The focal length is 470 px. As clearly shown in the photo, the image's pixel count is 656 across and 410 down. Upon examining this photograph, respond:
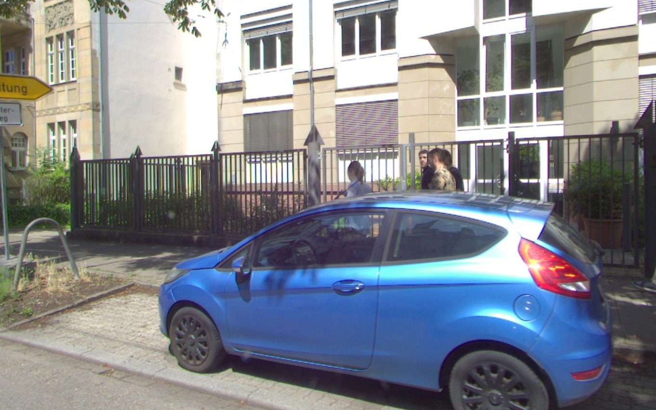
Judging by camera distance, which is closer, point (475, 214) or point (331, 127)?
point (475, 214)

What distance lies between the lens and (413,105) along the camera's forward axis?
14.1 metres

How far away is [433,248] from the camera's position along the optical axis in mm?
3462

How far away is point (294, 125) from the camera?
16.0m

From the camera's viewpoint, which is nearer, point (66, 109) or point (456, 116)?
point (456, 116)

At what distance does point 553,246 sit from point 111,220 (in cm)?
1139

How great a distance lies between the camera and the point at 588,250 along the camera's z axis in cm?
306

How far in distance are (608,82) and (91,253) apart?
12707 mm

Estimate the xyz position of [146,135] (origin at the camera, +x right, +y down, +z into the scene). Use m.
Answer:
(-9.25, -3.39, 23.69)

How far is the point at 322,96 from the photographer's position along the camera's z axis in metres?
15.5

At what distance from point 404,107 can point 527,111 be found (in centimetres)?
345

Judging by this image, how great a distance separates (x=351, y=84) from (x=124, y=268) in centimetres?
965

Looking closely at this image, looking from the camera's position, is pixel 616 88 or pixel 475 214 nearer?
pixel 475 214

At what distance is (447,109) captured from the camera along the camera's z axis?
45.8 ft

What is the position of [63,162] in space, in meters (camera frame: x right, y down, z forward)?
(-12.07, -1.86, 21.12)

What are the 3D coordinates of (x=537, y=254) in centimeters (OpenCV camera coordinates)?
(127, 29, 290)

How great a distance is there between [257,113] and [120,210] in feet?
21.2

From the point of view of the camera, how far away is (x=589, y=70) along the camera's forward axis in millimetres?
12031

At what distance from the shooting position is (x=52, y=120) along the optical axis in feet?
73.8

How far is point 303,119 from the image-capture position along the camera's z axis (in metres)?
15.9

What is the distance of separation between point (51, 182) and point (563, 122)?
65.6ft

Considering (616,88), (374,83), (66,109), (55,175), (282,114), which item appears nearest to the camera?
(616,88)

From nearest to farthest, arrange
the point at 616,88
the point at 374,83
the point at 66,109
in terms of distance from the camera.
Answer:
the point at 616,88, the point at 374,83, the point at 66,109
